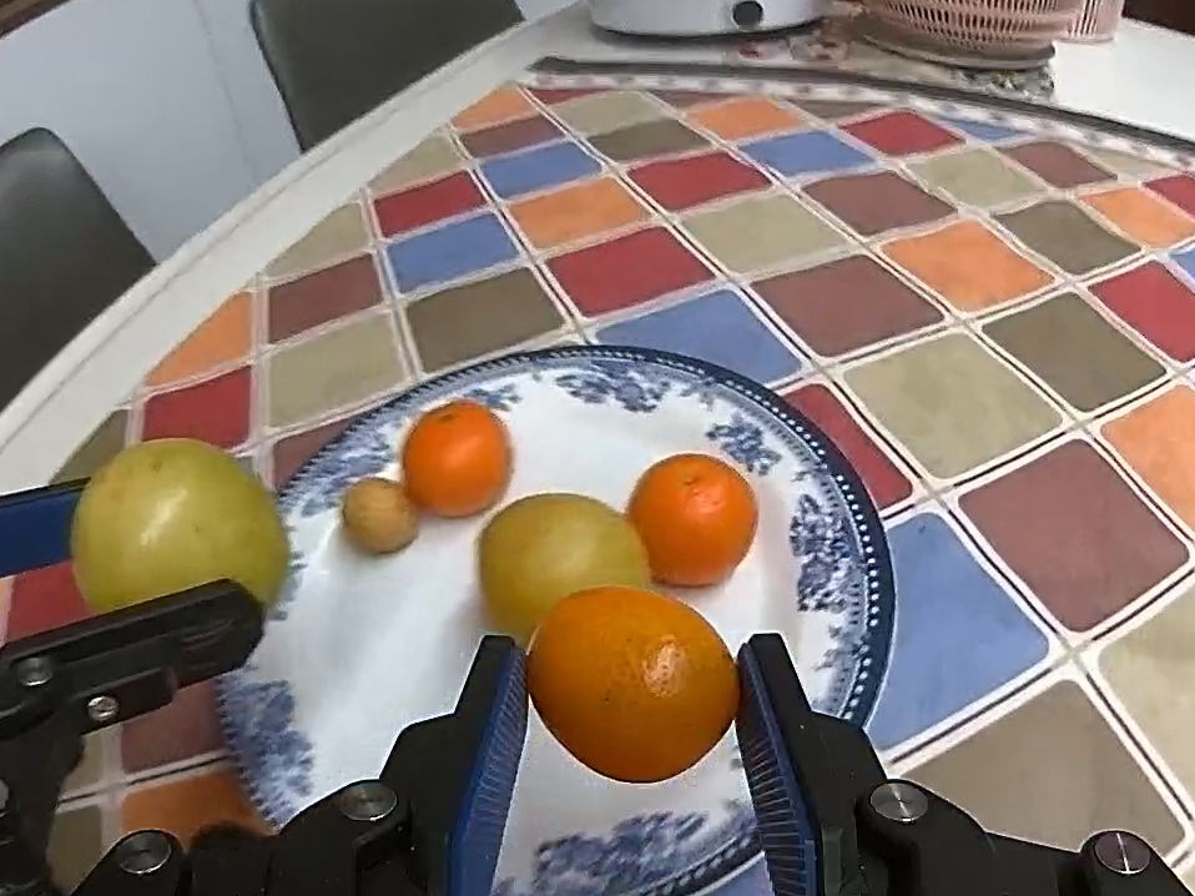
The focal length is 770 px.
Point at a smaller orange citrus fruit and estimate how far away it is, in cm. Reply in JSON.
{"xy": [635, 684], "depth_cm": 10.8}
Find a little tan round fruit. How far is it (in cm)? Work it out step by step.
Location: (379, 516)
Edge pixels: (356, 483), (397, 552)
Size in the image = √((397 − 356)² + (552 − 483)²) = 80 px
True size ≈ 2.7 cm
Distance = focal length × true size / size in the image = 770 × 2.7 / 80 = 26.0 cm
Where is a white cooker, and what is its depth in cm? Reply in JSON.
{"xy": [677, 9], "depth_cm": 60.6}
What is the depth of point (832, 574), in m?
0.22
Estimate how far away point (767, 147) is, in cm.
46.0
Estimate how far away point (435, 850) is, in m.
0.07
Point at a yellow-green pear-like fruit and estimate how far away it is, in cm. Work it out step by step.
Location: (560, 559)
Edge pixels: (480, 591), (629, 522)
Size in the image = √((629 − 480)² + (591 − 522)²) = 164 px
True size ≈ 4.5 cm
Distance = focal length × true size / size in the image = 770 × 4.5 / 164 = 21.1 cm
